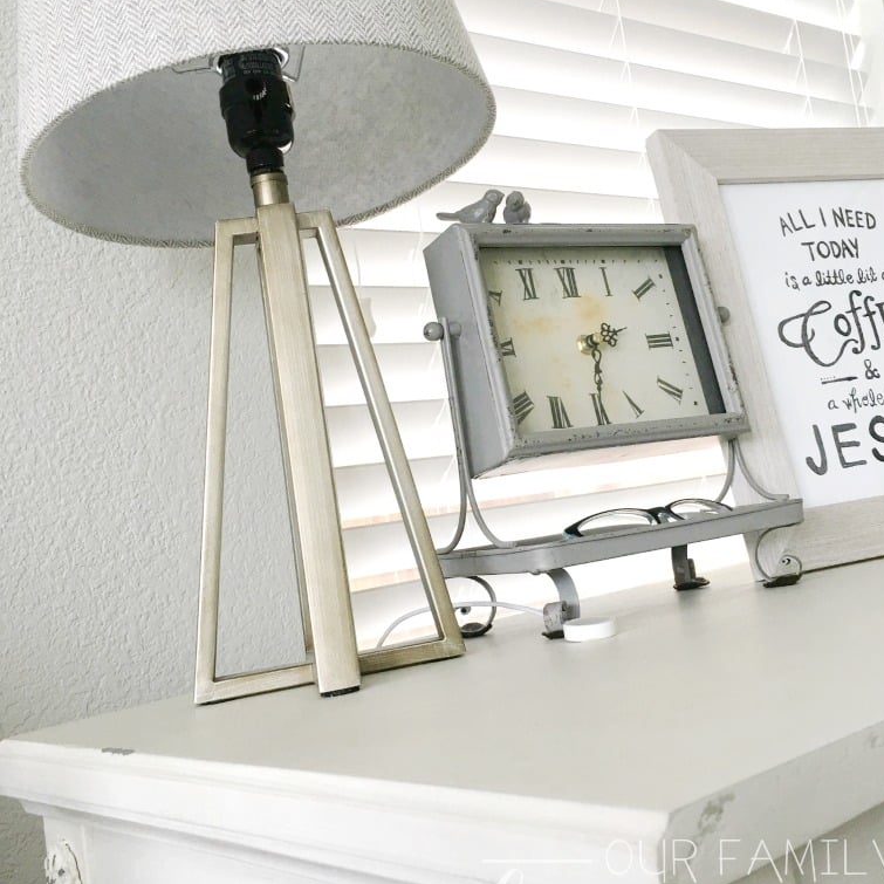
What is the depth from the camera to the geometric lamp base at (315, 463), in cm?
66.0
